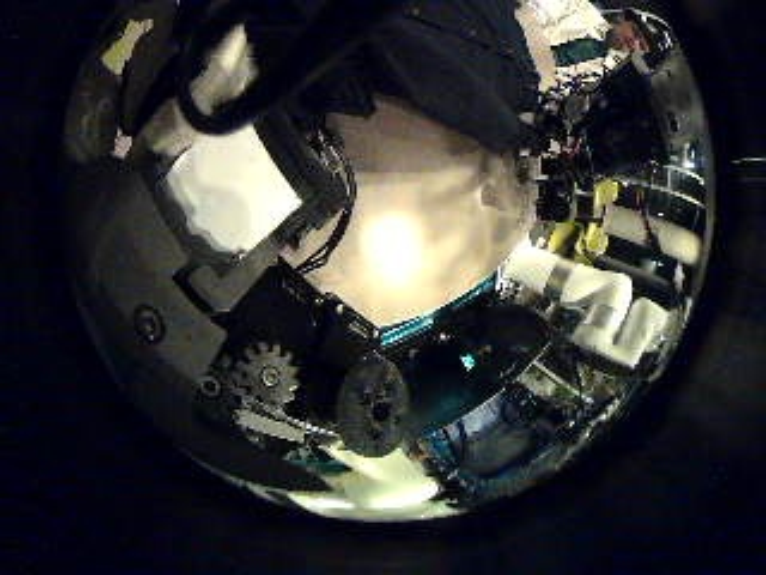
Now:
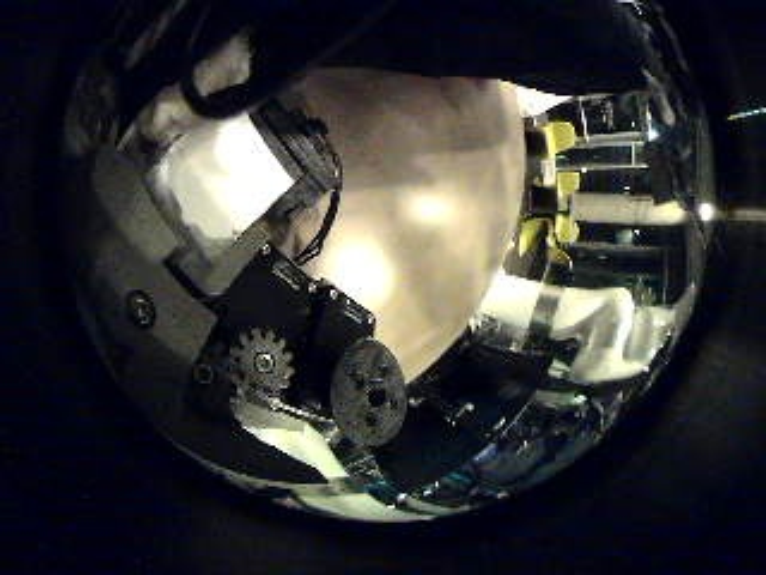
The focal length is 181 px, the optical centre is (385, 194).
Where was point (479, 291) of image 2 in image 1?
[510, 241]
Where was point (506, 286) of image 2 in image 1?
[529, 253]
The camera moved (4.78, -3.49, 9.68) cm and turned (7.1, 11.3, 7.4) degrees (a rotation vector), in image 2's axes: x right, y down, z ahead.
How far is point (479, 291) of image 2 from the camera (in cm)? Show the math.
In image 1: (510, 241)
Lens distortion: too large to triangulate
Depth ≈ 20.6 cm
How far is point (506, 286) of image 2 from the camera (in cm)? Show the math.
In image 1: (529, 253)
Lens distortion: too large to triangulate
Depth ≈ 28.1 cm
